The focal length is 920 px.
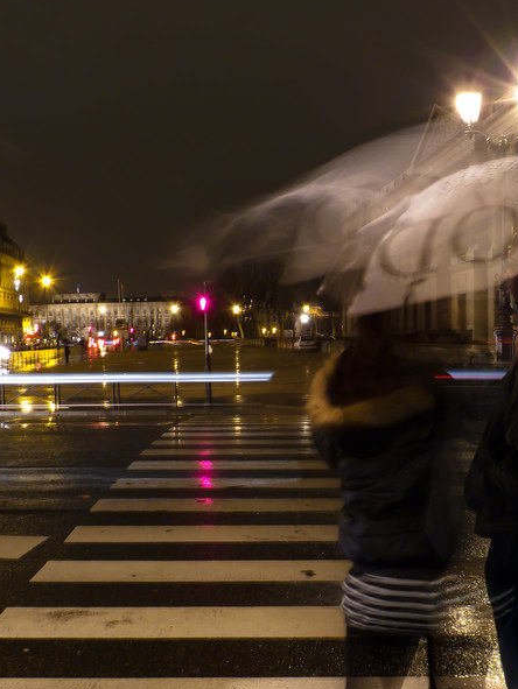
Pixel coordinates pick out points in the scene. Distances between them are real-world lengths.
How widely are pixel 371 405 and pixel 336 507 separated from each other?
21.5ft

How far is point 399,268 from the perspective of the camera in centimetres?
312

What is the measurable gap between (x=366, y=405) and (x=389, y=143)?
2450 mm

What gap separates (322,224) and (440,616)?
1.98m

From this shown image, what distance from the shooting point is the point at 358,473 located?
2.95m

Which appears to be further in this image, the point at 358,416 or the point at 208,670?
the point at 208,670

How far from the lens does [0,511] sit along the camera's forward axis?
965cm

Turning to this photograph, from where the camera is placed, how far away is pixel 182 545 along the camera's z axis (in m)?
7.87

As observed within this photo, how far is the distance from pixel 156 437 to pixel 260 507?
22.9 feet

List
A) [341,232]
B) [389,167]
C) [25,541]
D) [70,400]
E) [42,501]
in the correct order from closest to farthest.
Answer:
[341,232]
[389,167]
[25,541]
[42,501]
[70,400]

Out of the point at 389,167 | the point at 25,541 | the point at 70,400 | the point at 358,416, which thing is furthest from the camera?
the point at 70,400

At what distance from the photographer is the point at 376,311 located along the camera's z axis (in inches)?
114

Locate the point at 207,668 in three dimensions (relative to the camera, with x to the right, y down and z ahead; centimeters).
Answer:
(-29, 181, 508)

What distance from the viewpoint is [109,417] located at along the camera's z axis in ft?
65.8

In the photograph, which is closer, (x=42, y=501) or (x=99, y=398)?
(x=42, y=501)

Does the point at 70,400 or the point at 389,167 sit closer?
the point at 389,167

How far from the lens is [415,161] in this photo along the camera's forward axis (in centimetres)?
514

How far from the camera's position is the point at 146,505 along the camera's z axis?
9.73m

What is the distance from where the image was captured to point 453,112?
21.3m

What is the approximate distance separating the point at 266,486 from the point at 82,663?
18.3 feet

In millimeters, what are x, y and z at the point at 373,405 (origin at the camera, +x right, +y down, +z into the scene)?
(360, 190, 2872)

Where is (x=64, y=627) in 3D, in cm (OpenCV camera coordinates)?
(-123, 179, 581)

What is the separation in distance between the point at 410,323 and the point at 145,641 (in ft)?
11.0
